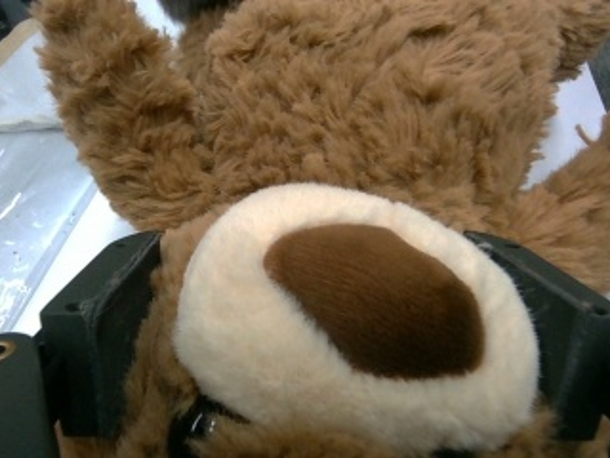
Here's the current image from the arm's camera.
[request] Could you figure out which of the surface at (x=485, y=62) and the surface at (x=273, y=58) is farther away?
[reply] The surface at (x=273, y=58)
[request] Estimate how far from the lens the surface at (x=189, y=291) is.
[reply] 73 millimetres
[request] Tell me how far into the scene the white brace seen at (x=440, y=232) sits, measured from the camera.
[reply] The camera can't see the white brace from here.
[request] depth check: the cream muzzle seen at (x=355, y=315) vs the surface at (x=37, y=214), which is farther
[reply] The surface at (x=37, y=214)
